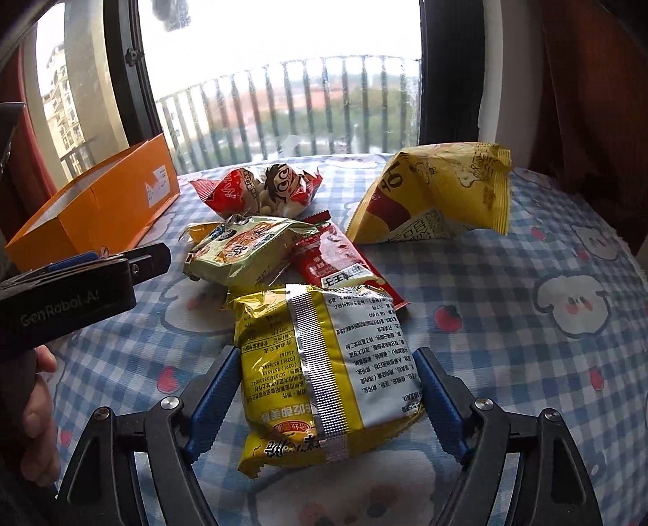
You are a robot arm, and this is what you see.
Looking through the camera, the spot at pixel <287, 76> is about 50.4 centimeters away.
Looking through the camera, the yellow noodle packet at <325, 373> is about 9.3 centimeters away.
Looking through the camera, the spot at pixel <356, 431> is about 7.7 centimeters away.
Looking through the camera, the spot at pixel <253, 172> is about 27.6 centimeters away.
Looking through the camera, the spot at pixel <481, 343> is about 15.2 centimeters away.
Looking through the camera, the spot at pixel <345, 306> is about 11.3 centimeters away.
